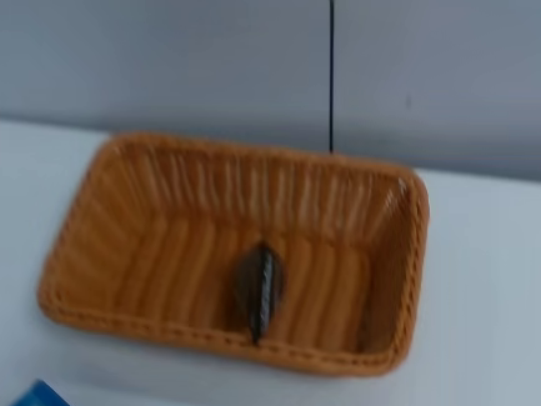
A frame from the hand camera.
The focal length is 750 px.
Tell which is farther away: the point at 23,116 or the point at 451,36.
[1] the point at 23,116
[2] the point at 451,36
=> 1
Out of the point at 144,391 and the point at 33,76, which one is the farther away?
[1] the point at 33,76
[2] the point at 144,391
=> 1
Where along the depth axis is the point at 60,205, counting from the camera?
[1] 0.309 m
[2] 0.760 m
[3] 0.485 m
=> 2
